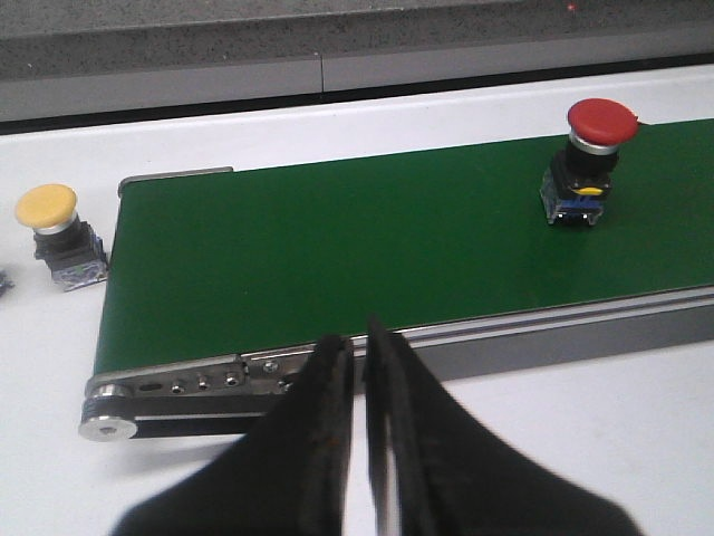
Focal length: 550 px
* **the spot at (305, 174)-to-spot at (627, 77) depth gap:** 0.20 m
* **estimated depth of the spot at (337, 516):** 0.08 m
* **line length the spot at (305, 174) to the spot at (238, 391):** 0.16 m
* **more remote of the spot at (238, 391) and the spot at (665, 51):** The spot at (665, 51)
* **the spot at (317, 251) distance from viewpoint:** 0.35 m
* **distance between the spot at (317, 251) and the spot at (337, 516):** 0.27 m
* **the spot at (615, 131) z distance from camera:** 0.30 m
